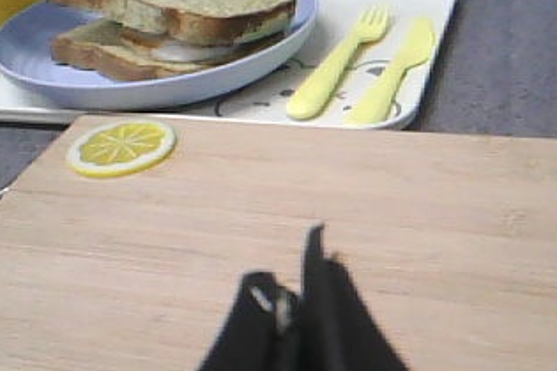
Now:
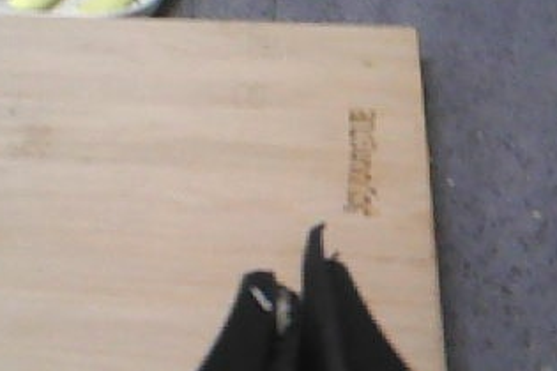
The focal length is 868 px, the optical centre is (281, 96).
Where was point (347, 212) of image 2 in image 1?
out of view
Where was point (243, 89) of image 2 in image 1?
[512, 217]
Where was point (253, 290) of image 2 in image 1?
on the gripper
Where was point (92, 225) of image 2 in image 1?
hidden
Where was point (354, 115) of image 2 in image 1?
out of view
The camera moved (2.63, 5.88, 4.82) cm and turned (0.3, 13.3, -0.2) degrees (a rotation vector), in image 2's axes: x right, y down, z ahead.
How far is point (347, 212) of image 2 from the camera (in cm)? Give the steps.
Match in image 1: out of view, so can't triangulate
Estimated depth ≈ 27.6 cm
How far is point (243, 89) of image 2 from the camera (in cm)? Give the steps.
Match in image 1: (512, 217)
Lens distortion: small
Corrected for the turn = (512, 217) rotated by (-0.3, -13.3, 0.2) degrees = (305, 218)
Disparity in y = 218 − 89 = 129 px
Pixels from centre = 218 − 96 = 122 px
Depth = (focal length × move down − pixels from centre × move ahead) / disparity = (868 × 5.88 − 122 × 4.82) / 129 = (5103.84 − 588.04) / 129 = 4515.8 / 129 = 35.0 cm
